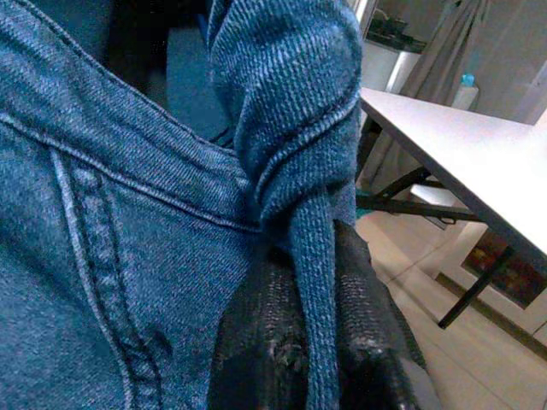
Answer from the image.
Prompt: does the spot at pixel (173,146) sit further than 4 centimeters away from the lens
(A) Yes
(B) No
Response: A

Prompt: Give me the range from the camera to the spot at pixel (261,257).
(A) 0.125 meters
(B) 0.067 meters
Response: B

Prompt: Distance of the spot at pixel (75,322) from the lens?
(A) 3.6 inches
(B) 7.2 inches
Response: A

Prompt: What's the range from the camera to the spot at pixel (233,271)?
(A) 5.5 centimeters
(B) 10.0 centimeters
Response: B

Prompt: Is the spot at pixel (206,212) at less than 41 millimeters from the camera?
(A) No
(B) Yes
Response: A

